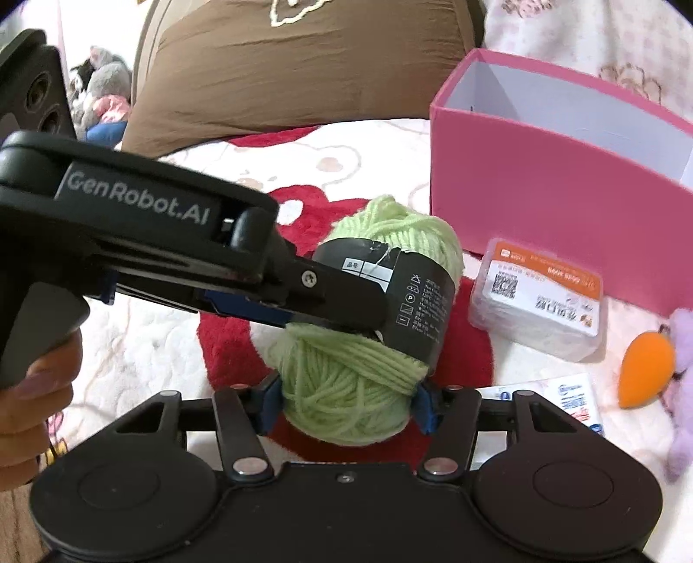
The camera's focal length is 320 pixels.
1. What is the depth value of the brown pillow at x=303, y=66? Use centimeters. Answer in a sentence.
The distance from the camera to the brown pillow at x=303, y=66 is 33 centimeters.
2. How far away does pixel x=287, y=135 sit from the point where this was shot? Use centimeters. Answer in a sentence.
Along the camera's viewing axis, pixel x=287, y=135 is 38 centimeters out.
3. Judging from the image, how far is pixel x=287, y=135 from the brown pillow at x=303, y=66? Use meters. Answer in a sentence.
The straight-line distance between pixel x=287, y=135 and the brown pillow at x=303, y=66 is 0.10 meters.
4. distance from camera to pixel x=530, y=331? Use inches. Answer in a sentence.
Pixel x=530, y=331 appears at a camera distance of 7 inches.
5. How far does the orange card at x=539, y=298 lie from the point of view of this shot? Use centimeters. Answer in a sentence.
Seen from the camera, the orange card at x=539, y=298 lies at a depth of 17 centimeters.
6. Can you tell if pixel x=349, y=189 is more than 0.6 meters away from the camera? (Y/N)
N
